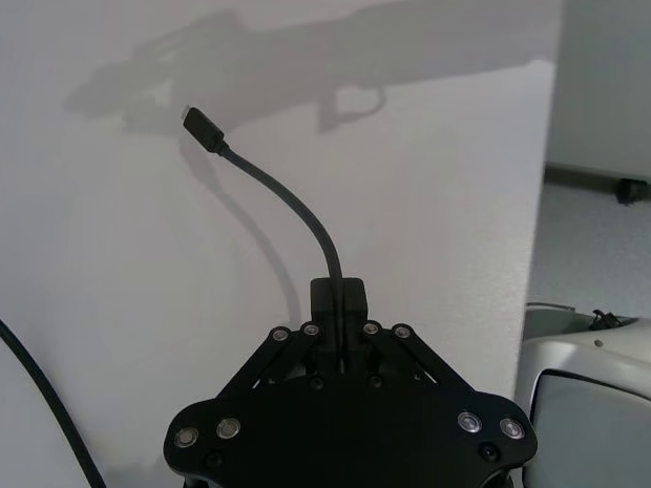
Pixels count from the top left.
- Point to the plug, then give the depth in centimeters.
- (203, 128), 20.7 cm
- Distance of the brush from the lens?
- I don't see the brush anywhere in the frame.
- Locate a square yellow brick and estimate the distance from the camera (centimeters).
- The camera can't see the square yellow brick from here.
